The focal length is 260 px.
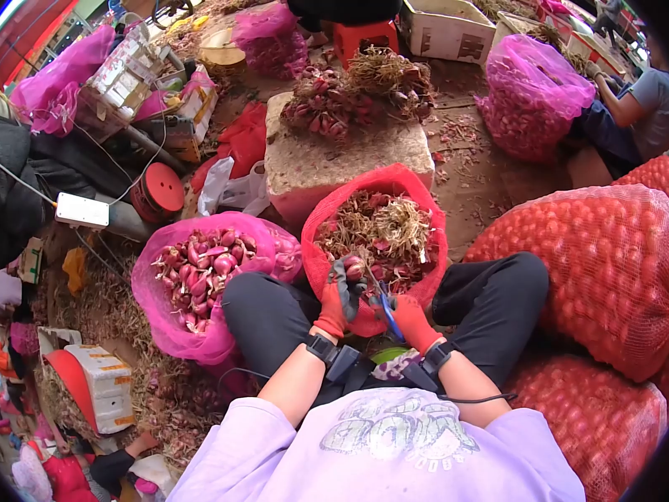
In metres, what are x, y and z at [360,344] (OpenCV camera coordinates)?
(0.091, 0.322, 0.838)

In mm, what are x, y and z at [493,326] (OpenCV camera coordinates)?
(294, 139, 393)

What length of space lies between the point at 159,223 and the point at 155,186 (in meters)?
0.18

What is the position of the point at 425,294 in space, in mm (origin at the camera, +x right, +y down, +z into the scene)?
(203, 98, 542)

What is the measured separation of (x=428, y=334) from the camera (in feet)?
1.31

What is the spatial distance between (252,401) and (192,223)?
43.2cm

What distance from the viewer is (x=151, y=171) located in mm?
893

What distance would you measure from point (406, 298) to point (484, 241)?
487 mm

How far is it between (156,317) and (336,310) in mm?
415

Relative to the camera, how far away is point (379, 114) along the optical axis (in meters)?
0.64

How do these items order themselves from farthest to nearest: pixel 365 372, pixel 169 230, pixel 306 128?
pixel 306 128 > pixel 169 230 > pixel 365 372

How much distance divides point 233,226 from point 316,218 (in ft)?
0.68

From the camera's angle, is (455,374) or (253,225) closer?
(455,374)

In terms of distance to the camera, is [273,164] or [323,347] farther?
[273,164]

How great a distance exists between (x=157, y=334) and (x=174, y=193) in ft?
2.67

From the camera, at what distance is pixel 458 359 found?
1.170 feet

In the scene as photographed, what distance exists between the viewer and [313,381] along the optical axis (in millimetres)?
390

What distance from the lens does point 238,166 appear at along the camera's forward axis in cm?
97.8

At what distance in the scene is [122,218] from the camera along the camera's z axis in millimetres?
788

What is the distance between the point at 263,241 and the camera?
1.794 ft

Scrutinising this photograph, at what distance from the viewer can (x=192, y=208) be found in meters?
1.06

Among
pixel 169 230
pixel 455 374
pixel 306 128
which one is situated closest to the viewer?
pixel 455 374
